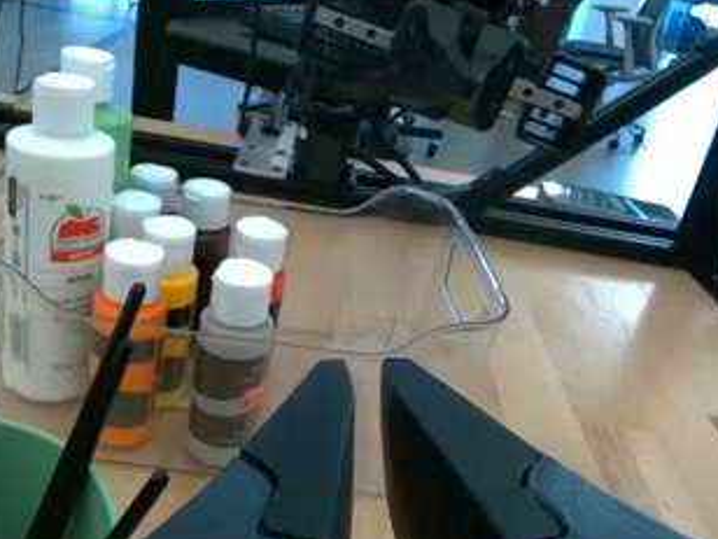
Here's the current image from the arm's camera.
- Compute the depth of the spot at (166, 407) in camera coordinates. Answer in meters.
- About 0.357 m from the camera.
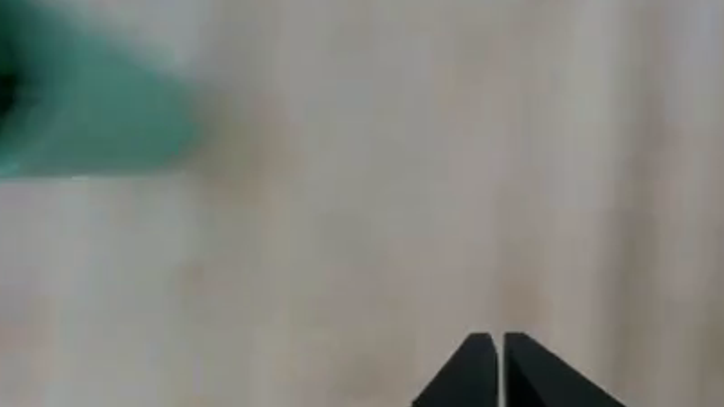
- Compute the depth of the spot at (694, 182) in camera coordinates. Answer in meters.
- About 0.283 m from the camera.
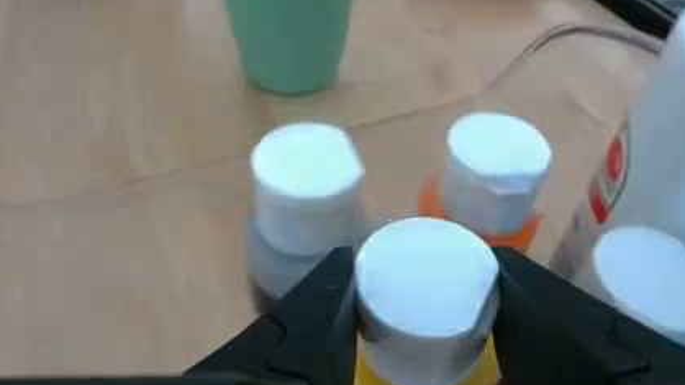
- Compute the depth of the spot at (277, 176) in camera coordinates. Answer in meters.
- About 0.119 m from the camera.
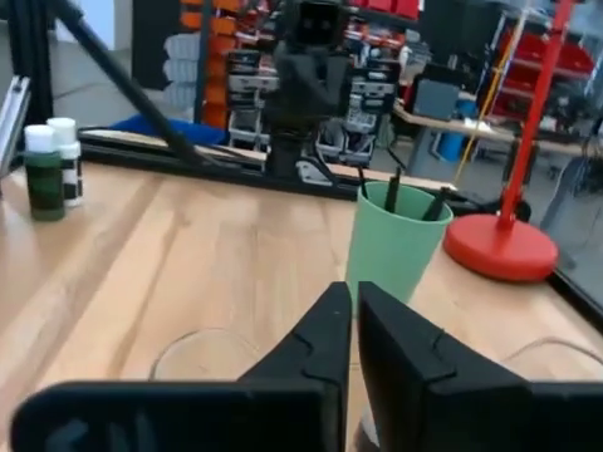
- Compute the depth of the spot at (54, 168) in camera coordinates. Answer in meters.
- About 0.426 m from the camera.
